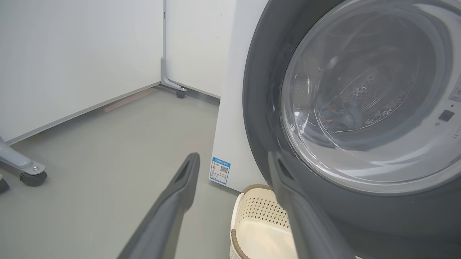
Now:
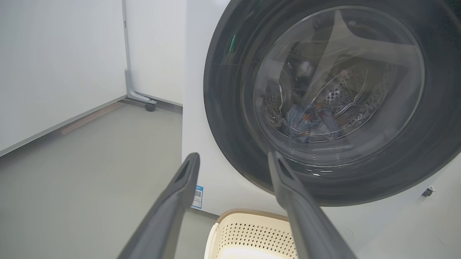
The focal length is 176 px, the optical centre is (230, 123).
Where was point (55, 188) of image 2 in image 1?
[100, 156]
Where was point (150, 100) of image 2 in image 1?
[180, 87]
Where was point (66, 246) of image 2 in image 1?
[109, 203]
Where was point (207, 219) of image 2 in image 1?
[230, 195]
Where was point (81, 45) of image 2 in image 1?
[127, 33]
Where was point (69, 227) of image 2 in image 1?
[112, 188]
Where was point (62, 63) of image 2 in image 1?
[111, 48]
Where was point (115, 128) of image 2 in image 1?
[150, 111]
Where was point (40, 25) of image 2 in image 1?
[95, 13]
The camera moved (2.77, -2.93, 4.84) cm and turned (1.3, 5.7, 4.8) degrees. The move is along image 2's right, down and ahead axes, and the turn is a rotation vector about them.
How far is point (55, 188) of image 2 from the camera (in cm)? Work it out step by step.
Match in image 1: (100, 156)
Lens distortion: too large to triangulate
Depth: about 49.1 cm
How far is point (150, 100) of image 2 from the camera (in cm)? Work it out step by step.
Match in image 1: (180, 87)
Lens distortion: small
With the camera's turn undone = (180, 87) rotated by (-1.3, -5.7, -4.8) degrees = (158, 95)
Disparity in x = 158 - 150 = 8 px, too small to triangulate
Depth: about 92.8 cm
